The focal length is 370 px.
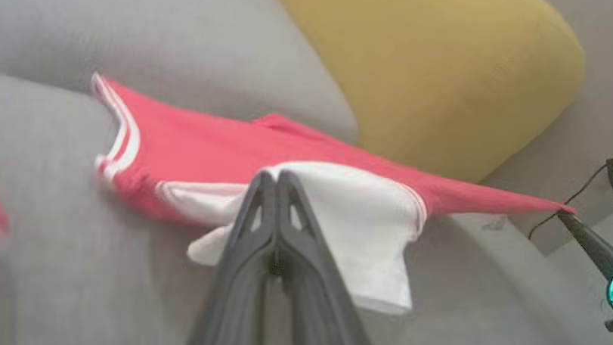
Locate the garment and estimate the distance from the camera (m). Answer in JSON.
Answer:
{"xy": [212, 146], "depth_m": 0.238}

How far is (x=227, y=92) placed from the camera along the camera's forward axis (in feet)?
1.556

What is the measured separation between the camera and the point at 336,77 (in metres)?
0.817

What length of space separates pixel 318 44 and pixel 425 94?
0.326m

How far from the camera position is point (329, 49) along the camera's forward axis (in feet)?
2.795

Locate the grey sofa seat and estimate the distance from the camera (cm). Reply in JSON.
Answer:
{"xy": [106, 287], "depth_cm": 16.2}

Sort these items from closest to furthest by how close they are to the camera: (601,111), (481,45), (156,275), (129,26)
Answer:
(156,275) < (129,26) < (481,45) < (601,111)

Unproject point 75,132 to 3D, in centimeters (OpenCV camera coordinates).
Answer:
(-14.4, -2.5, 21.7)

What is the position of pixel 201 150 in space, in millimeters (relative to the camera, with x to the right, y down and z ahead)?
(-67, -14, 231)

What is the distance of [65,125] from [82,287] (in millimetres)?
113

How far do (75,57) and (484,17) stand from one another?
61.7 cm

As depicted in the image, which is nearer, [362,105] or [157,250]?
[157,250]

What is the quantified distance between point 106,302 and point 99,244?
0.030m

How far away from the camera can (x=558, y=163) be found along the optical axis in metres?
0.787

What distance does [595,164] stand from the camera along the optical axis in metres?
0.742

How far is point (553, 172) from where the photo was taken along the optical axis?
0.790m

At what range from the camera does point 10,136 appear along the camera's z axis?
18.5 centimetres

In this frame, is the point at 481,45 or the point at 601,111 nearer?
the point at 481,45

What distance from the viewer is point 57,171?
7.40 inches
